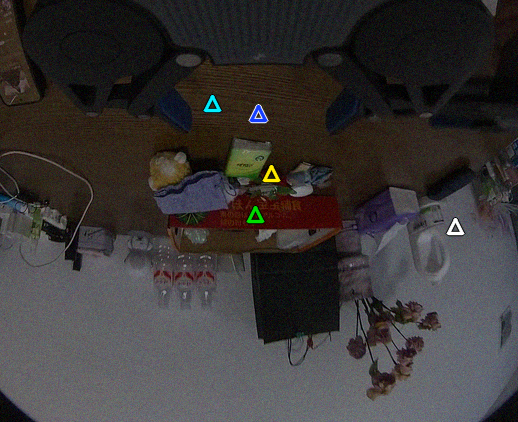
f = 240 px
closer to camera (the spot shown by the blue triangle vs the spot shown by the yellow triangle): the spot shown by the blue triangle
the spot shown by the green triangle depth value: 411 millimetres
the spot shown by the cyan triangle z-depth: 236 millimetres
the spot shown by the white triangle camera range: 1099 millimetres
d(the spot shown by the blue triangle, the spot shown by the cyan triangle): 52 millimetres
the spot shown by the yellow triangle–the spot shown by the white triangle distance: 1439 millimetres
